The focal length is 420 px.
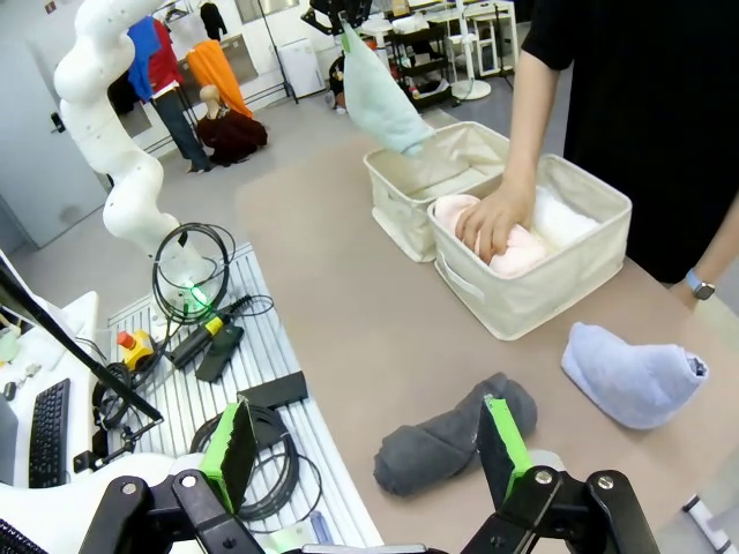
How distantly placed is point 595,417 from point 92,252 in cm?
372.0

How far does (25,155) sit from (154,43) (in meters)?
1.80

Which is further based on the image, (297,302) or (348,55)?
(297,302)

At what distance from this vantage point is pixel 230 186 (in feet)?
10.14

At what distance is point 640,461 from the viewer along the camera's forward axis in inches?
17.08

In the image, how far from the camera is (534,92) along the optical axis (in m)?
0.64

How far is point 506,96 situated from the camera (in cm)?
316.5

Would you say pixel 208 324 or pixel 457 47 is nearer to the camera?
pixel 208 324

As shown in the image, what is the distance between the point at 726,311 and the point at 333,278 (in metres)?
1.79

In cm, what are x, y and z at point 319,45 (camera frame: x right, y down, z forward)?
(-54.9, -256.5, 394.2)

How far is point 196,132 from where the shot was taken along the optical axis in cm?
328.8

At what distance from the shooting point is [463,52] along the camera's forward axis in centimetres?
301.4

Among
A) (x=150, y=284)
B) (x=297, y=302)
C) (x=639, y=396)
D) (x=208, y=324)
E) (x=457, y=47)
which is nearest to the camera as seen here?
(x=639, y=396)

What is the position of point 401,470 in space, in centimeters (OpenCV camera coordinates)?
(3.5, 21.2, 44.8)

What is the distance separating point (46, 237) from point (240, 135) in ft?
8.28

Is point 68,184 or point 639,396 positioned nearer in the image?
point 639,396

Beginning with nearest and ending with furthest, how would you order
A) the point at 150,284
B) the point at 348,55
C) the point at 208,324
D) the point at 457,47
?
the point at 348,55 < the point at 208,324 < the point at 150,284 < the point at 457,47

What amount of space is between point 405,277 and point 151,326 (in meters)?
0.74

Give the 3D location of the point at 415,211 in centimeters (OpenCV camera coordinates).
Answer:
(7.5, -12.4, 69.4)

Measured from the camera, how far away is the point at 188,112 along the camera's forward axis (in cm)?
337.7

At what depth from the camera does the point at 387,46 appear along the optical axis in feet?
9.71

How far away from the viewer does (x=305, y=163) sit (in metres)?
1.15

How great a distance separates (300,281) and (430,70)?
2741 mm
